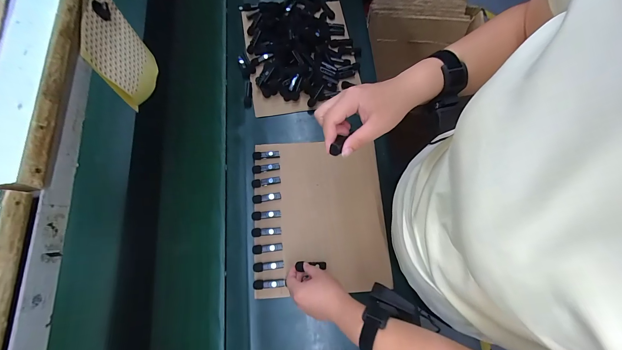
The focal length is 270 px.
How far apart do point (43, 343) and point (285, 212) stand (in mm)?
444

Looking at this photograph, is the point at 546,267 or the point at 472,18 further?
the point at 472,18

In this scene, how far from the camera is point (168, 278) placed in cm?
71.8

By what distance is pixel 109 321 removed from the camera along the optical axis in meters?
0.64

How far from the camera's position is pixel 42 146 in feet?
0.65

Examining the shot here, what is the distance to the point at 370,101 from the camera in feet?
1.01

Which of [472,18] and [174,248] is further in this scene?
[472,18]

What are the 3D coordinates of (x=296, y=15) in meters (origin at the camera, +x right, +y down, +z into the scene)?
(-0.041, -0.445, 0.749)

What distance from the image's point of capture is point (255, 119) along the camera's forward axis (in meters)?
0.69

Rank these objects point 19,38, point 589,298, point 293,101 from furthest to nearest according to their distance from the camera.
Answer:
point 293,101, point 19,38, point 589,298

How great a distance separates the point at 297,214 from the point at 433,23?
2.540ft

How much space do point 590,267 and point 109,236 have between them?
86.1 centimetres

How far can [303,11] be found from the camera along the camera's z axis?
76.6cm

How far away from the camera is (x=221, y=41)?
78.4 centimetres

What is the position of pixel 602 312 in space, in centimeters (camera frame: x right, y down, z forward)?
(16.5, 7.8, 15.2)

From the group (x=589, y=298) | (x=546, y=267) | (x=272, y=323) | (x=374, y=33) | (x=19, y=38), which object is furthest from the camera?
(x=374, y=33)

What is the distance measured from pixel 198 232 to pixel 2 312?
0.61 meters

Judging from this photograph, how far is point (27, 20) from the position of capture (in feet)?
0.74

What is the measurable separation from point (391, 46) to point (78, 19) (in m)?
0.89

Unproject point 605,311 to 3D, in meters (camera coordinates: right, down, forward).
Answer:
(0.165, 0.076, 0.151)

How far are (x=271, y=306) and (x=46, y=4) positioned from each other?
55.7cm

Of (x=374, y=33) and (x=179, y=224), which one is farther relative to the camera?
(x=374, y=33)

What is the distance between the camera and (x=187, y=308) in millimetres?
682
